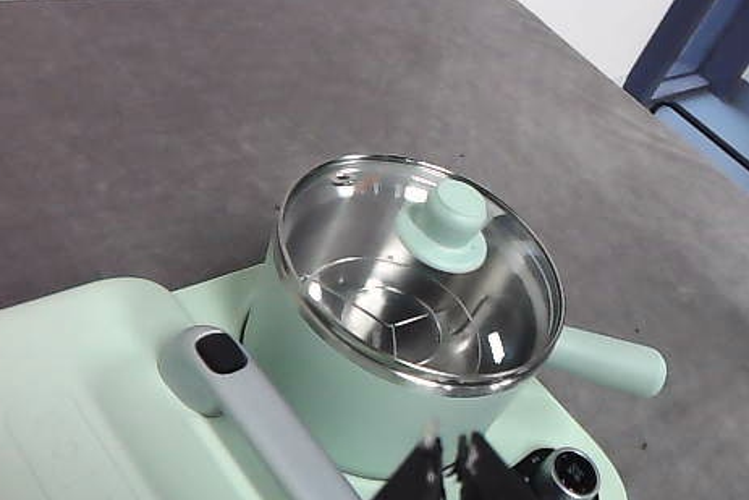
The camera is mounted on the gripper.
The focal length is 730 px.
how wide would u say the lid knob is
Approx. 4.3 cm
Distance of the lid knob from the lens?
Approx. 35.2 cm
